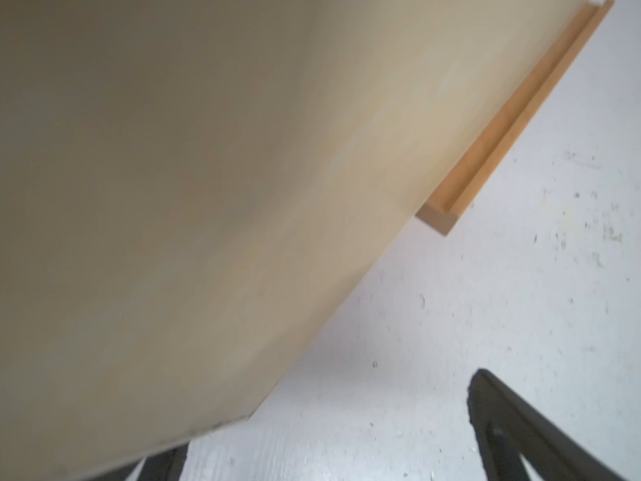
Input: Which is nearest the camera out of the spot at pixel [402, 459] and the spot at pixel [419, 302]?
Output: spot at pixel [402, 459]
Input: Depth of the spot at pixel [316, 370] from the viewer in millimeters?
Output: 164
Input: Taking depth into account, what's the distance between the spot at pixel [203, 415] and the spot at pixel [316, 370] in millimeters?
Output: 89
